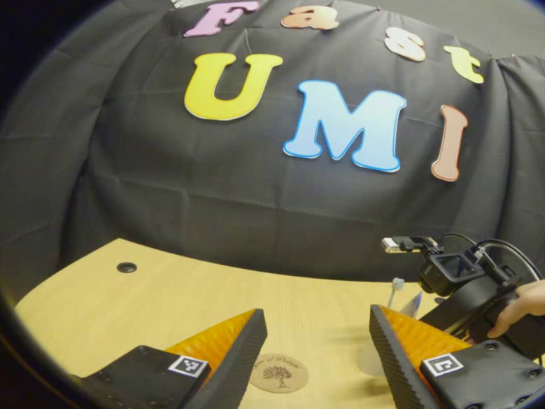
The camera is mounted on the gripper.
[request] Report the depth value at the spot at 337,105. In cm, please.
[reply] Around 68.1 centimetres
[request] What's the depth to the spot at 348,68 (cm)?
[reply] Around 66.7 centimetres
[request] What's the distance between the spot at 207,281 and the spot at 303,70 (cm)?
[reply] Around 84.5 centimetres
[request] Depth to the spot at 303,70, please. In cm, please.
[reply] Around 69.1 centimetres
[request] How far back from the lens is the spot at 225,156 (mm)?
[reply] Around 728 millimetres
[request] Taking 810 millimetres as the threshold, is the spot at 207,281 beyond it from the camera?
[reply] No
